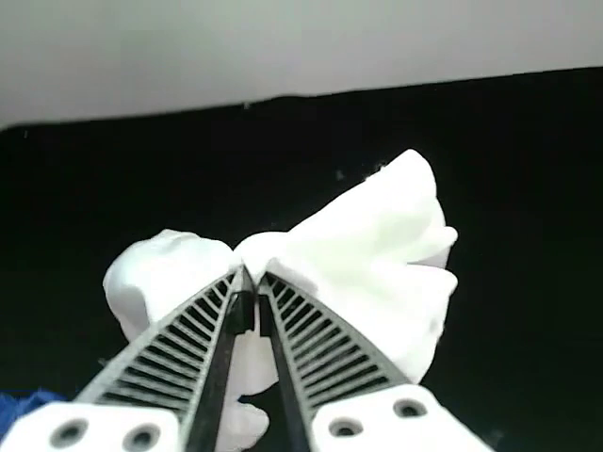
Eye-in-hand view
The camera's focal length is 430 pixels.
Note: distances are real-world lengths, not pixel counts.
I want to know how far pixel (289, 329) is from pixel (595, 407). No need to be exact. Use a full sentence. Measured in 3D, the distance from pixel (289, 329) to pixel (595, 407) is 14 inches.
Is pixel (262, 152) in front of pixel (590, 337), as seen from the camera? nope
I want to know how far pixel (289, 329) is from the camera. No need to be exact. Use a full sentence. Seen from the camera, pixel (289, 329) lies at a depth of 4 inches.
